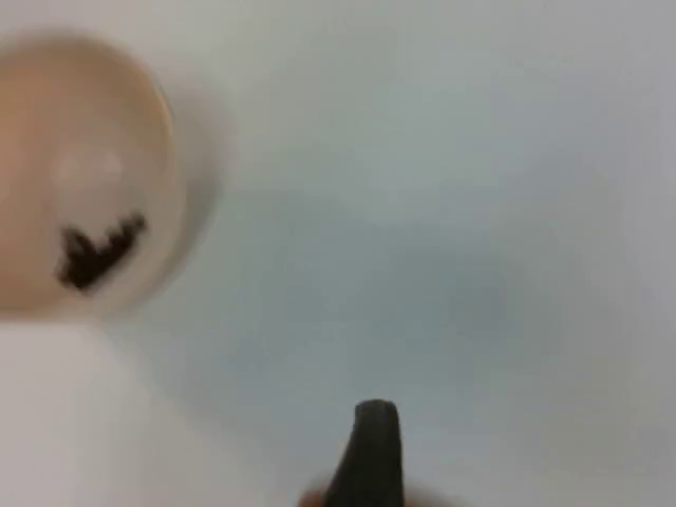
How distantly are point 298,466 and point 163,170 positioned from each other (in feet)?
0.60

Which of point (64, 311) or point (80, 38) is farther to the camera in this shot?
point (80, 38)

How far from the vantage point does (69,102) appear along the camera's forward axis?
1.180 ft

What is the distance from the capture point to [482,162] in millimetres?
364

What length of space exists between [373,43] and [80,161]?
18.7 centimetres

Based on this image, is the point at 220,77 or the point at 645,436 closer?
the point at 645,436

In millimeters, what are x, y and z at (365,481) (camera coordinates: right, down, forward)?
(4, 28, 88)

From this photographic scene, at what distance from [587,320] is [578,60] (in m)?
0.15

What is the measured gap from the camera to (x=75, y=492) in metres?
0.34

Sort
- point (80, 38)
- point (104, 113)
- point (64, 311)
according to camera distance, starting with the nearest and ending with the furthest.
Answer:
point (64, 311) → point (80, 38) → point (104, 113)

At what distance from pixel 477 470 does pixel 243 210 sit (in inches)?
7.49

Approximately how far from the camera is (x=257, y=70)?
394 mm

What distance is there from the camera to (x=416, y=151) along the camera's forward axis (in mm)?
370

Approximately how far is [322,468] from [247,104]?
216mm

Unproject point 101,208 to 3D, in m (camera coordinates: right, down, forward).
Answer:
(-0.138, -0.037, 0.380)

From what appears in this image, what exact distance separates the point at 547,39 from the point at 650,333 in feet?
0.58

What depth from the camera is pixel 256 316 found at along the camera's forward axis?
1.170 feet

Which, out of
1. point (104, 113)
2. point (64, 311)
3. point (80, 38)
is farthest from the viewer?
point (104, 113)

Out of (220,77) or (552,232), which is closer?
(552,232)

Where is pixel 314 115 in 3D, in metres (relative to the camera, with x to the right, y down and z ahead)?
(-0.013, -0.093, 0.382)

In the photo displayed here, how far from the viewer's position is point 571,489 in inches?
12.44

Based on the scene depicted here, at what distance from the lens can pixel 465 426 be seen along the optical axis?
12.97 inches

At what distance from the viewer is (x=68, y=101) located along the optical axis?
1.180 ft
